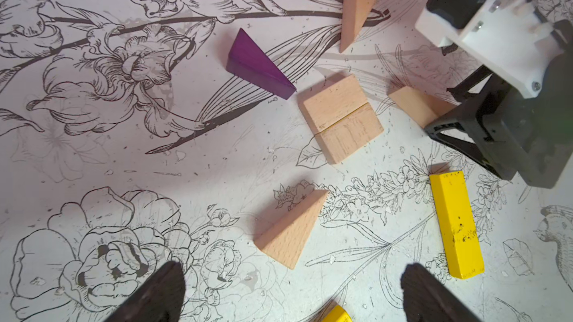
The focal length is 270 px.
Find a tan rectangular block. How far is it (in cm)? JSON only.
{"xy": [360, 127], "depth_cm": 24.6}
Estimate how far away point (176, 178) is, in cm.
20.6
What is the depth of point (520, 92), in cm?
18.4
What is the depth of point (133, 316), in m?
0.069
